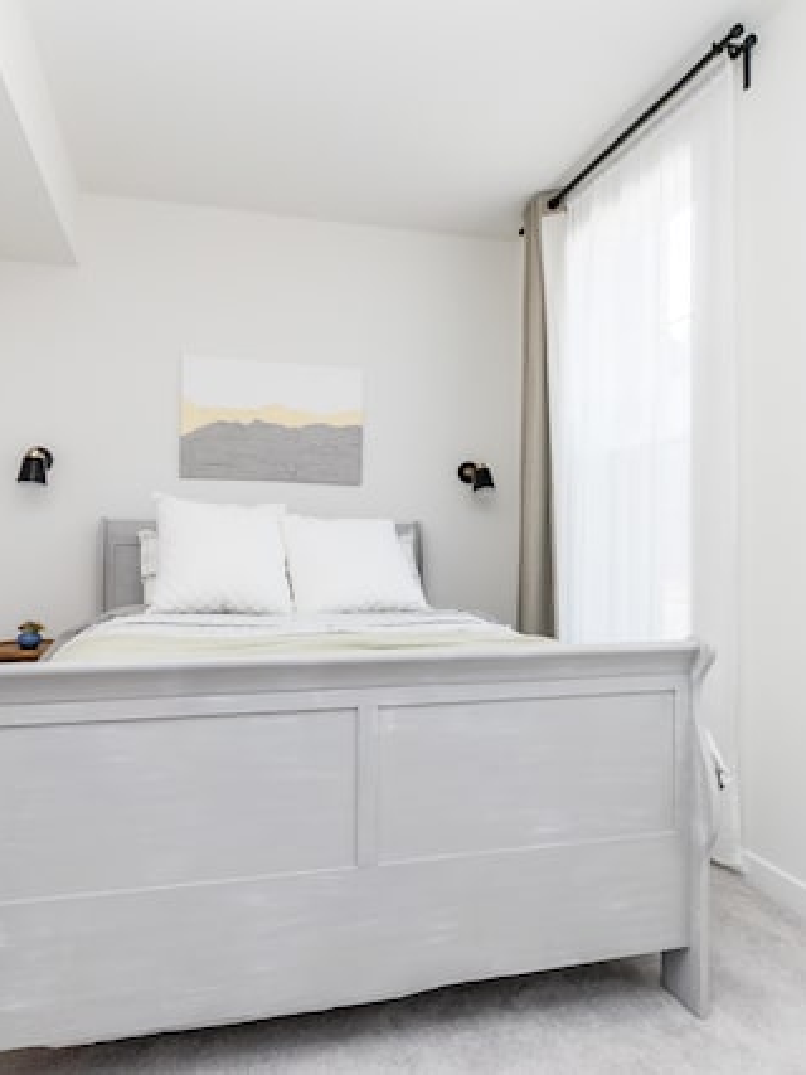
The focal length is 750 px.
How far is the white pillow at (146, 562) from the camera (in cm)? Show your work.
Opposite edges: (146, 528), (150, 603)
Real size ≈ 31.6 cm
Size in pixels = √((150 − 146)² + (603 − 528)²) = 75 px
Distance from the camera = focal length × real size ÷ size in pixels = 750 × 31.6 ÷ 75 = 316.0 cm
